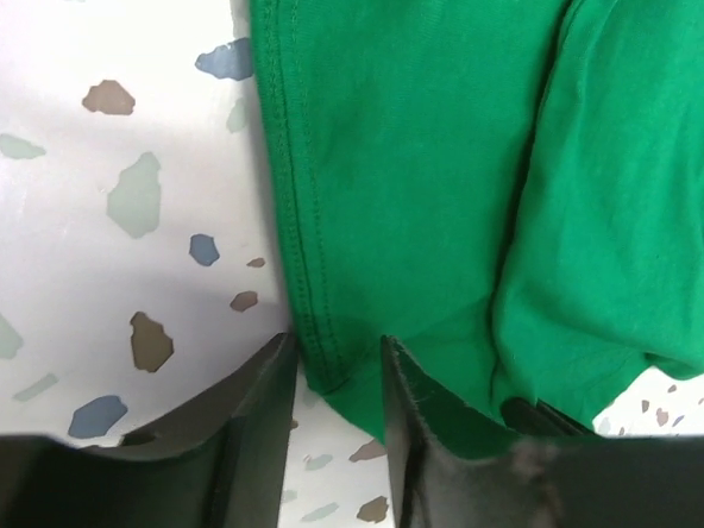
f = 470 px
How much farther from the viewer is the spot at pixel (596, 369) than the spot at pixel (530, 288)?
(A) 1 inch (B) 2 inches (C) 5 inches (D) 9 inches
(B)
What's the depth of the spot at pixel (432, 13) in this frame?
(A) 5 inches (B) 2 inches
(A)
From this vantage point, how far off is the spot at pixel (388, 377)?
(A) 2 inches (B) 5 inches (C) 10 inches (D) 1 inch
(B)
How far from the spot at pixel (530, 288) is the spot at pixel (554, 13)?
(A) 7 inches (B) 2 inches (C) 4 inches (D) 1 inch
(C)
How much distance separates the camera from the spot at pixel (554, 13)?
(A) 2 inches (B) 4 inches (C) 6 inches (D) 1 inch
(C)
